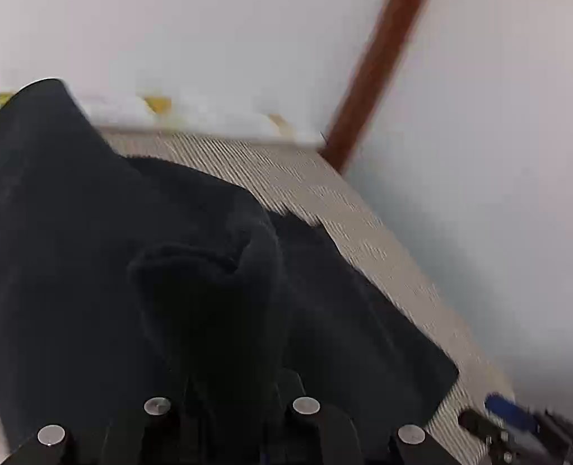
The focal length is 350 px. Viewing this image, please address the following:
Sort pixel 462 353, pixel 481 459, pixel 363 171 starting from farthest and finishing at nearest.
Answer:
pixel 363 171, pixel 462 353, pixel 481 459

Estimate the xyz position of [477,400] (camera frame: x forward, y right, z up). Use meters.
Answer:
(0.304, 0.219, -0.176)

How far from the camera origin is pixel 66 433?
0.193ft

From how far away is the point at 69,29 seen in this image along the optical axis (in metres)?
0.37

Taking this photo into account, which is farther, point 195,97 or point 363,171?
point 363,171

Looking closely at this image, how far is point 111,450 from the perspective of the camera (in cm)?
5.6

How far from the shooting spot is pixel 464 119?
2.016 ft

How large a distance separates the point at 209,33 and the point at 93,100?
0.711ft

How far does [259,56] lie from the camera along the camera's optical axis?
0.56 metres

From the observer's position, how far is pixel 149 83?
0.49 meters

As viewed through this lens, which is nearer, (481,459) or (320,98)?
(481,459)

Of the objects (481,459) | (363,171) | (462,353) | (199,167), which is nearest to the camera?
(481,459)

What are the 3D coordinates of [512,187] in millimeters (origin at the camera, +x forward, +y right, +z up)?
(551, 436, 90)

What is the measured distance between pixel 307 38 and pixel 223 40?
168 mm

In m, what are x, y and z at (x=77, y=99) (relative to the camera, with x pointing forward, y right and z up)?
(0.412, -0.299, 0.204)

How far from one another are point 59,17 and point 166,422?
53.8cm

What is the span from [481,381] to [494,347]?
1.031 ft

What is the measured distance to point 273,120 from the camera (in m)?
0.64

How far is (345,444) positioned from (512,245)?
641 millimetres

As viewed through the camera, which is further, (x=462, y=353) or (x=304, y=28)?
(x=304, y=28)

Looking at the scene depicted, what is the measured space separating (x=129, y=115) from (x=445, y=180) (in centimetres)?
60.9

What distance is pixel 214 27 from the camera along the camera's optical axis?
0.48 metres

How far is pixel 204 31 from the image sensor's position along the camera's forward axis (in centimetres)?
48.1
